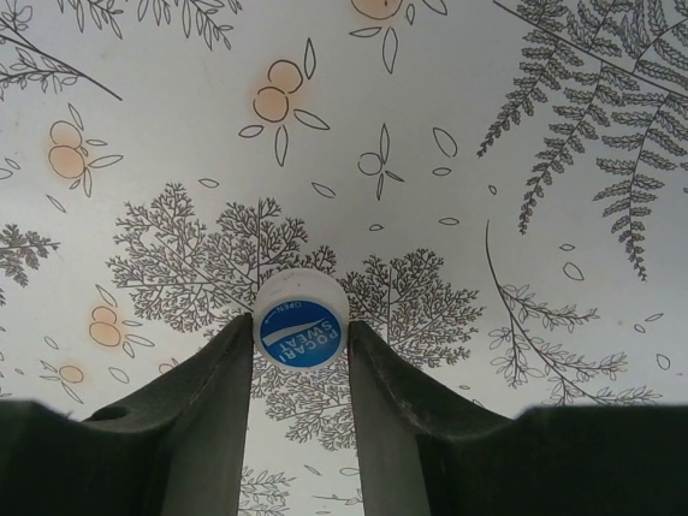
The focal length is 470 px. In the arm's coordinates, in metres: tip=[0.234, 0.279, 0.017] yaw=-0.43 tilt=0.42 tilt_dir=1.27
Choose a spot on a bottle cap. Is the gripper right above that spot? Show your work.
Bottle cap: at (301, 321)
Where the gripper would land: (299, 328)
Error right in the image ≈ 0.001 m
Error up in the image ≈ 0.009 m
Image right, in the arm's axes = (cos(yaw), sin(yaw)) = (cos(-0.43), sin(-0.43)) = (0.909, -0.417)
Image up, in the arm's axes = (-sin(yaw), cos(yaw)) = (0.417, 0.909)
Move = error right · image right + error up · image up = 0.001 · (0.909, -0.417) + 0.009 · (0.417, 0.909) = (0.005, 0.008) m
Goal = tip + move = (0.234, 0.279) + (0.005, 0.008) = (0.239, 0.287) m
Distance to move = √(0.005² + 0.008²) = 0.009 m
Lined up (within 0.02 m)? 0.009 < 0.02, so yes
